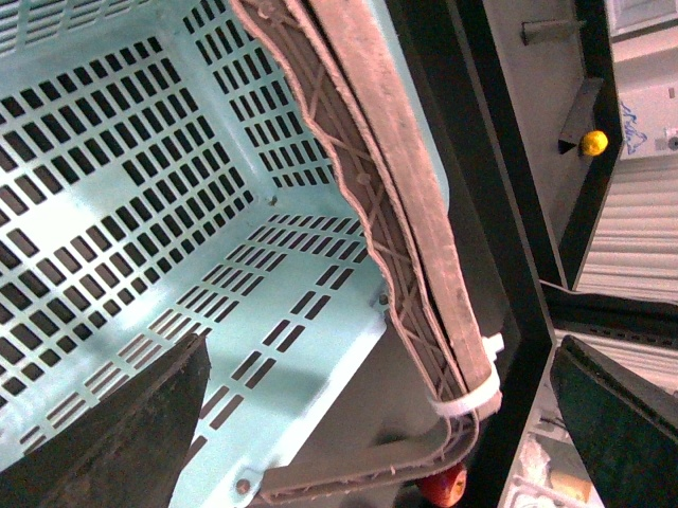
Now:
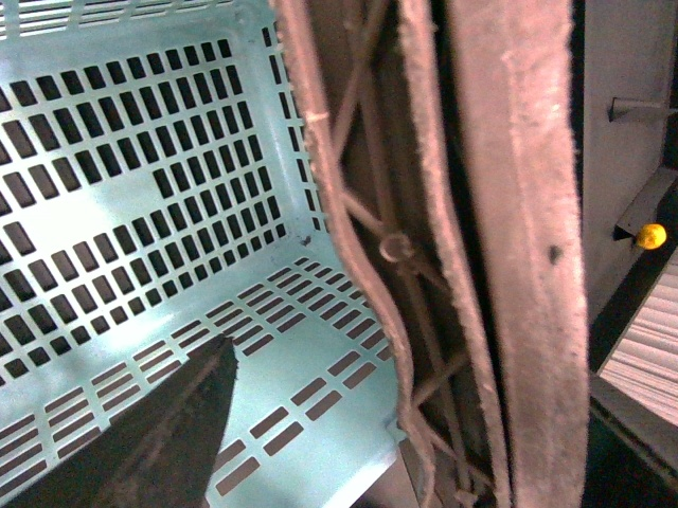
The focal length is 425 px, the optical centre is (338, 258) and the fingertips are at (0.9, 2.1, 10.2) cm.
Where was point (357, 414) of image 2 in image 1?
[346, 304]
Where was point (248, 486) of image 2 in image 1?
[270, 376]
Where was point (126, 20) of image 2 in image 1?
[64, 33]
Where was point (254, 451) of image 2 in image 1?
[270, 353]
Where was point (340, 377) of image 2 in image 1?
[326, 285]
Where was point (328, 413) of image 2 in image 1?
[322, 310]
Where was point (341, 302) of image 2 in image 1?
[315, 235]
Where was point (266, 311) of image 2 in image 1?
[253, 261]
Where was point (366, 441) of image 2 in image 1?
[357, 319]
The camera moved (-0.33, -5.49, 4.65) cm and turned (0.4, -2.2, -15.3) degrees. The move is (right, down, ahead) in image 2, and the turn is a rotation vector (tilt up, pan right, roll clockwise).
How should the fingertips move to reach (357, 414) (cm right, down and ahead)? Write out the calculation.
Same point in image 1: (346, 304)
Lens distortion: small
Without the rotation = (346, 304) rotated by (-0.4, 2.2, 15.3) degrees = (349, 310)
Disparity in y = 310 − 414 = -104 px
Pixels from centre = 310 − 258 = 52 px
Depth = (focal length × move down − pixels from centre × move ahead) / disparity = (425 × (-5.49) − 52 × 4.65) / (-104) = (-2333.25 − 241.8) / (-104) = -2575.05 / (-104) = 24.8 cm
Right of the camera = (x − centre x) × depth / focal length = (357 − 338) × 24.8 / 425 = 1.1 cm
Down from the camera = (y − centre y) × depth / focal length = (414 − 258) × 24.8 / 425 = 9.1 cm
From the fingertips = (right, down, depth) − fingertips = (1.1, 9.1, 24.8) − (0.9, 2.1, 10.2) = (0.2, 7.0, 14.6) cm
Would the fingertips close on that exact spot? no
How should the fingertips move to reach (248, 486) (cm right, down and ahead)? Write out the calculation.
Same point in image 1: (270, 376)
Lens distortion: small
Without the rotation = (270, 376) rotated by (-0.4, 2.2, 15.3) degrees = (257, 358)
Disparity in y = 358 − 486 = -128 px
Pixels from centre = 358 − 258 = 100 px
Depth = (focal length × move down − pixels from centre × move ahead) / disparity = (425 × (-5.49) − 100 × 4.65) / (-128) = (-2333.25 − 465) / (-128) = -2798.25 / (-128) = 21.9 cm
Right of the camera ≈ -4.7 cm
Down from the camera ≈ 11.9 cm
From the fingertips = (right, down, depth) − fingertips = (-4.7, 11.9, 21.9) − (0.9, 2.1, 10.2) = (-5.6, 9.8, 11.7) cm
Would the fingertips close on that exact spot? no
